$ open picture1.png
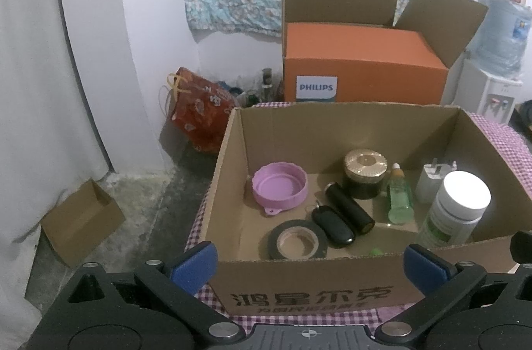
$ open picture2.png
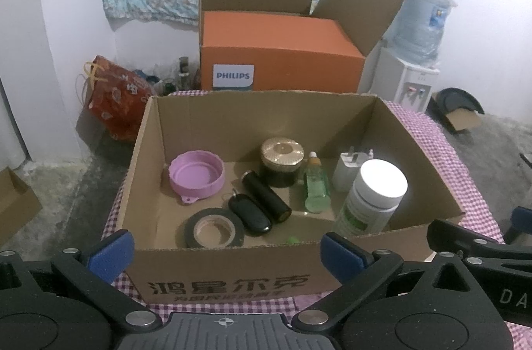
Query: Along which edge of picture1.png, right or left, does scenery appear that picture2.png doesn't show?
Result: Left
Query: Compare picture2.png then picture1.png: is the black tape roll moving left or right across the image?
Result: Right
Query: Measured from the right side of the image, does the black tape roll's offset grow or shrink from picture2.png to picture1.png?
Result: Shrink
